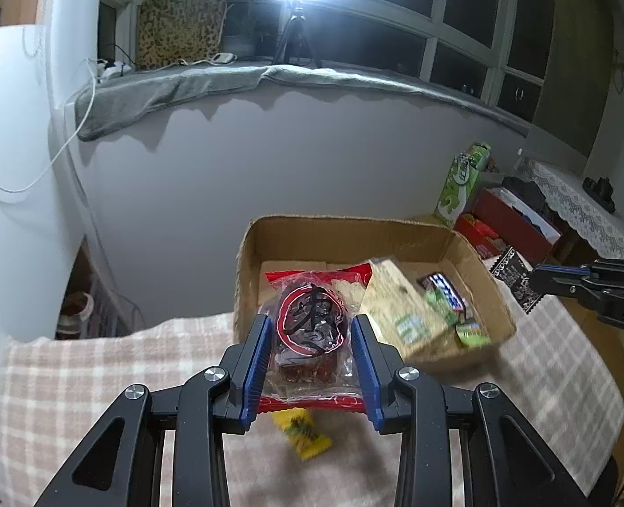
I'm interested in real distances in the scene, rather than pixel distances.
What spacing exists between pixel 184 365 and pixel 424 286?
0.272 meters

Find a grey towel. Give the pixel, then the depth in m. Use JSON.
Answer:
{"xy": [193, 90], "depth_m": 0.424}

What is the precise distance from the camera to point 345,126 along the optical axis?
23.64 inches

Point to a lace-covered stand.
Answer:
(583, 210)

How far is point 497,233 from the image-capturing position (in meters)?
0.751

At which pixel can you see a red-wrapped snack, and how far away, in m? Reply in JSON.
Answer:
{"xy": [313, 330], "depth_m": 0.115}

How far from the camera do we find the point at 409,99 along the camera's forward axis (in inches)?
23.66

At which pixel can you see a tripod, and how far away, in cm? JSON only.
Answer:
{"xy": [290, 40], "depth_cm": 54.8}

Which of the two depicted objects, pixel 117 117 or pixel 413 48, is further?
pixel 413 48

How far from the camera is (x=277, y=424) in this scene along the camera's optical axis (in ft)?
0.623

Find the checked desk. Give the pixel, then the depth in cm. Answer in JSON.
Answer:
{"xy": [95, 378], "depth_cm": 17.8}

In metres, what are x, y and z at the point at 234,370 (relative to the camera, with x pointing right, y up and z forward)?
(-0.025, -0.038, 0.080)

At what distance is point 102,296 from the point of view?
600 millimetres

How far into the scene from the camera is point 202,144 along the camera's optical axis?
509mm

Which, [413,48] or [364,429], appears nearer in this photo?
[364,429]

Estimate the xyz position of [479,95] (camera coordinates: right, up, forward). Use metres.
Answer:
(1.275, 1.197, 1.525)

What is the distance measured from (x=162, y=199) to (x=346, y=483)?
617 mm

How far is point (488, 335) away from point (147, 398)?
0.995 ft

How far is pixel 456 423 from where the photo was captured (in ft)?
0.203

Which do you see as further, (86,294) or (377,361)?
(86,294)

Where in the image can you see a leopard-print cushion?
[179,30]

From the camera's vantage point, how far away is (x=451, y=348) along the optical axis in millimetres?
246

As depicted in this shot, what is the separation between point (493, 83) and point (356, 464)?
2.332 m
